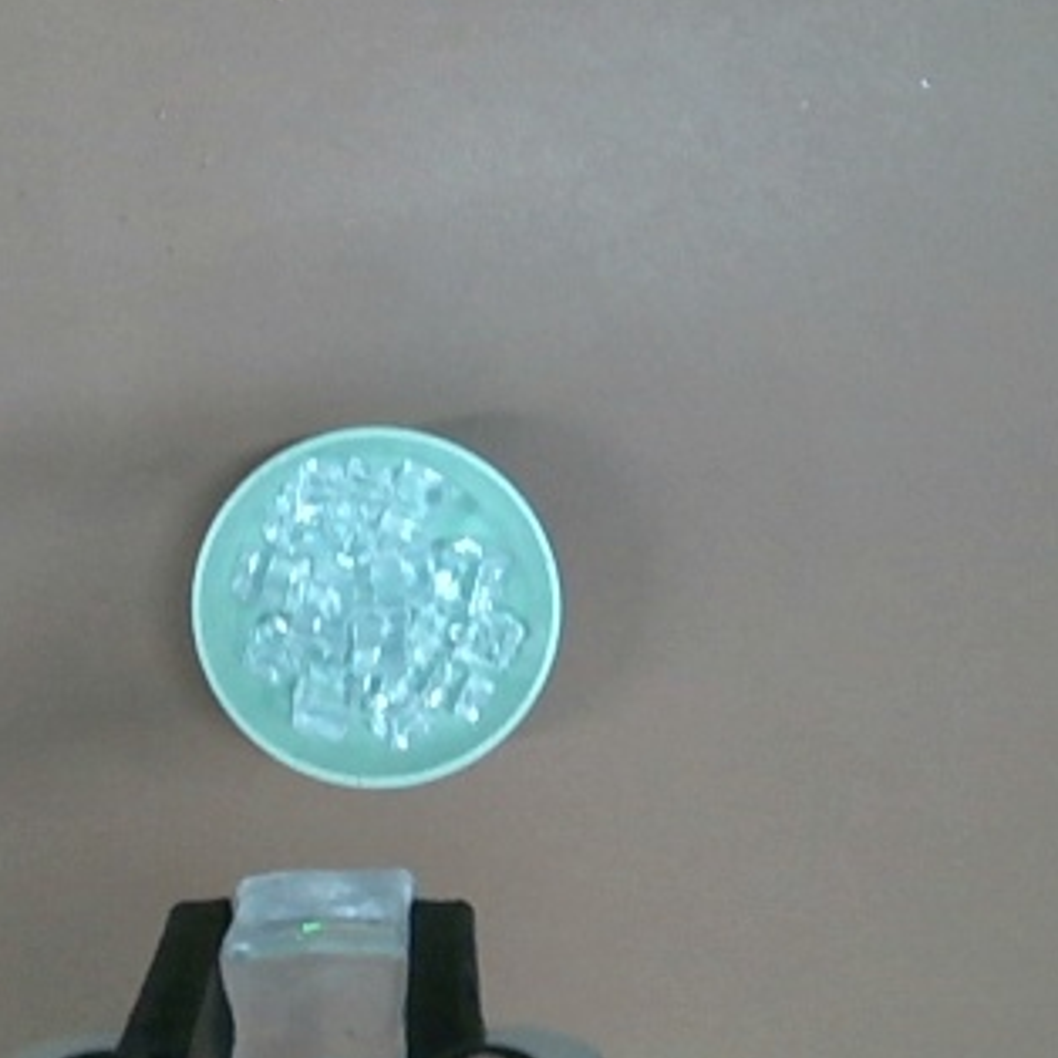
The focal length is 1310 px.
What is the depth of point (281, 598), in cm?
50.4
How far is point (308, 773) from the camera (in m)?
0.49
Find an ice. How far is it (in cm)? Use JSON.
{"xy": [311, 961], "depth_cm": 14.3}
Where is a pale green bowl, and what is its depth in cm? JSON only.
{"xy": [500, 517], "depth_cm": 49.4}
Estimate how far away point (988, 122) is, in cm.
49.4
